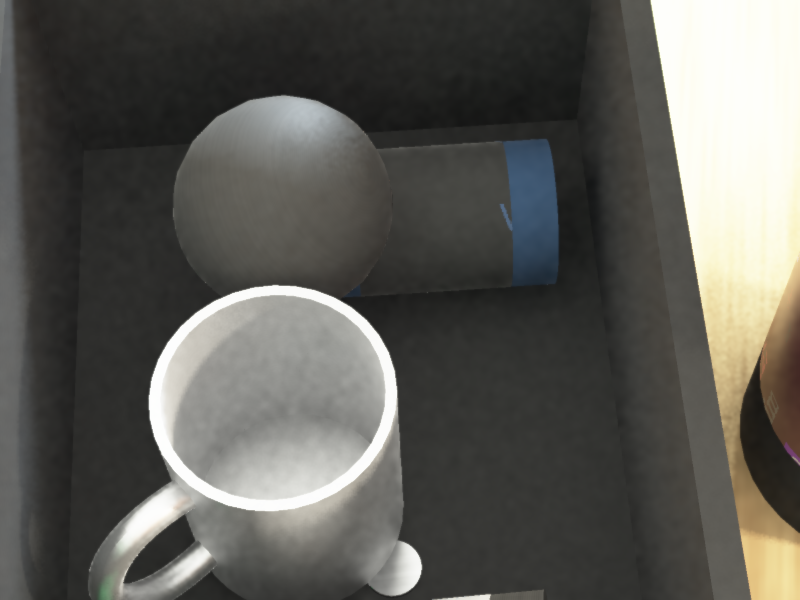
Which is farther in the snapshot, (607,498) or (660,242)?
(607,498)

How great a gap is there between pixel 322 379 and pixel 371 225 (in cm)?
6.1

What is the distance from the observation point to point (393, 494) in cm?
48.7

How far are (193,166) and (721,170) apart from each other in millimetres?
212

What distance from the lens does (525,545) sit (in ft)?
1.72

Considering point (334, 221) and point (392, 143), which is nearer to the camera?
point (334, 221)

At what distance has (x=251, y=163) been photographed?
0.47 meters

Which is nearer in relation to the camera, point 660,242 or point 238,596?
point 660,242

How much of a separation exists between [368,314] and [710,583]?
199mm

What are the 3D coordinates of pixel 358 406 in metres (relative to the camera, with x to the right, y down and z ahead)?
(-0.013, 0.034, 0.516)

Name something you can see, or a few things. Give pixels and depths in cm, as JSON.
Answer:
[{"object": "coin", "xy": [398, 572], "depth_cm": 51.8}, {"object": "mug", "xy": [269, 434], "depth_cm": 53.7}]

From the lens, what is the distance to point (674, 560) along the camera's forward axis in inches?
17.60

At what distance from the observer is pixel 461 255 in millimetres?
532

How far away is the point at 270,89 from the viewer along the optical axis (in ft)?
1.88

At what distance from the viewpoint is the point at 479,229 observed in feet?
1.74

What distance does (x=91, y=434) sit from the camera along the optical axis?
545mm

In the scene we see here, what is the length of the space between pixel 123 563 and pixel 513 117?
235 mm

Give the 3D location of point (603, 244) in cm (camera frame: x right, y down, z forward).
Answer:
(6.9, -1.9, 55.0)
